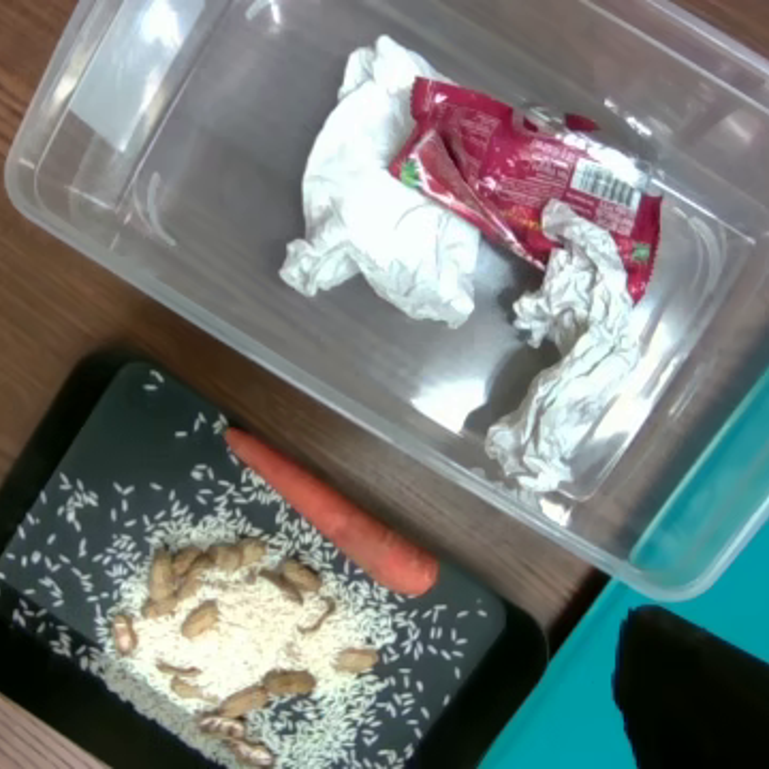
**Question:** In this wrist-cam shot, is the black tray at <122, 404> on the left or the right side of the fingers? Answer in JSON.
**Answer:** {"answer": "left"}

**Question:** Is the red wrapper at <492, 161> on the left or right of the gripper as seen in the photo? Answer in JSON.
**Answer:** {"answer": "right"}

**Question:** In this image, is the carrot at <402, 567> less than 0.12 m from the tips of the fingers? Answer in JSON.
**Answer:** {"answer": false}

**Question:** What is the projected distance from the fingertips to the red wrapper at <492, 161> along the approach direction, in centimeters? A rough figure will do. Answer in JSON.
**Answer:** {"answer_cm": 25}

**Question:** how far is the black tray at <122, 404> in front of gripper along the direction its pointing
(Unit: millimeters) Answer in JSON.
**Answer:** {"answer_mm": 260}

